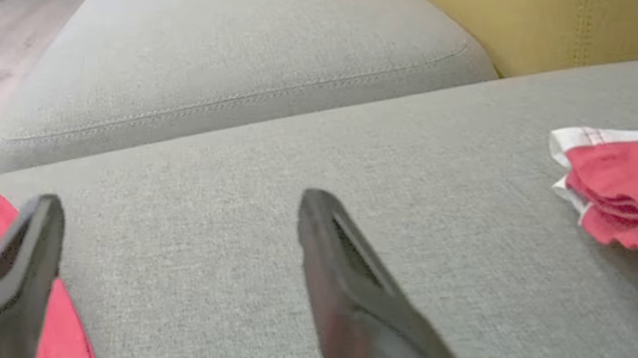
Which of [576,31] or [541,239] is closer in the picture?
[541,239]

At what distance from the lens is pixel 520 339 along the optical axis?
0.237 metres

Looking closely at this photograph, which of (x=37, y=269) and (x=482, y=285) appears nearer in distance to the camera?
(x=37, y=269)

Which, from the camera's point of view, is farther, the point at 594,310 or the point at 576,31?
the point at 576,31

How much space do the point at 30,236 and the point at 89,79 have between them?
599mm

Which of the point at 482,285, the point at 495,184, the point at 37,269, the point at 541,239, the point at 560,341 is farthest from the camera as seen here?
the point at 495,184

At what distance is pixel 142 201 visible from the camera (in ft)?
1.108

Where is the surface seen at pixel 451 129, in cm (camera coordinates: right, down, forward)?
(7.9, -3.1, 39.5)

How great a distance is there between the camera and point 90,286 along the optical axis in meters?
0.267

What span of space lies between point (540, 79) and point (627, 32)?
0.529 ft

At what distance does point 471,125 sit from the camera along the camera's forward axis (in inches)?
15.55

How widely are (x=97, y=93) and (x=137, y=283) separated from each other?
39.9 cm

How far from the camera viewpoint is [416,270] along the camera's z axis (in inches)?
10.61

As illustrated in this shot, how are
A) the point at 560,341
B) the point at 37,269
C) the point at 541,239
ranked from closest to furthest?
the point at 37,269 < the point at 560,341 < the point at 541,239

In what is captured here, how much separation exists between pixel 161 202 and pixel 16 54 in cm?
214.2

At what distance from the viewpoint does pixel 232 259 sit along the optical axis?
0.922 feet

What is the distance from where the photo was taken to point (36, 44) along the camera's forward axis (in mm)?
2197

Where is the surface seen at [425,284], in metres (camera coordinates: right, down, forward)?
(0.042, 0.044, 0.263)

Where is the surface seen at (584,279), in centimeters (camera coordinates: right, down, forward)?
(10.2, 4.0, 26.2)

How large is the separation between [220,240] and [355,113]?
7.12 inches

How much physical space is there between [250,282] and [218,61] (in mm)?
410

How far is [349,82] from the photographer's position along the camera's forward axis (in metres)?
0.611

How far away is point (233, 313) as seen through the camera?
0.250 meters
